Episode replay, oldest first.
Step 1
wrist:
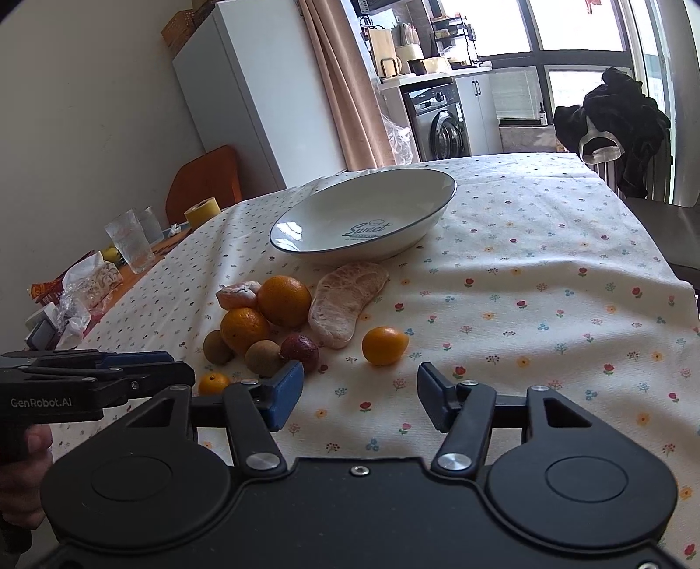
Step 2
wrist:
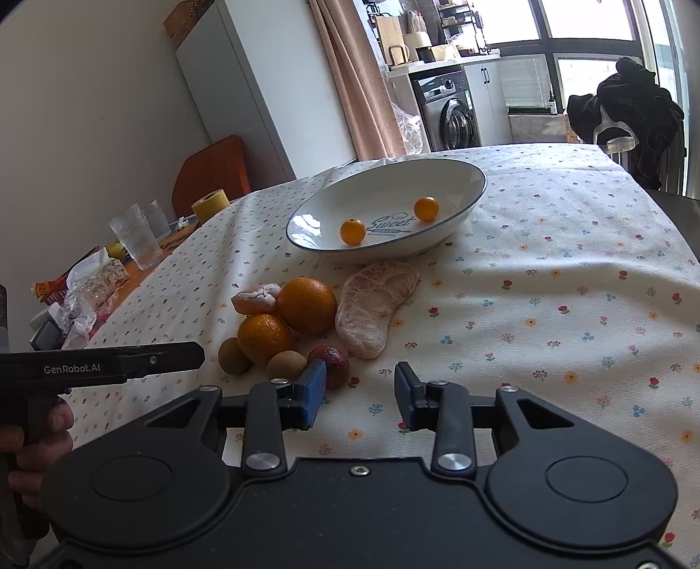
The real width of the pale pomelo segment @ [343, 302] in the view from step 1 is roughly 4 cm.
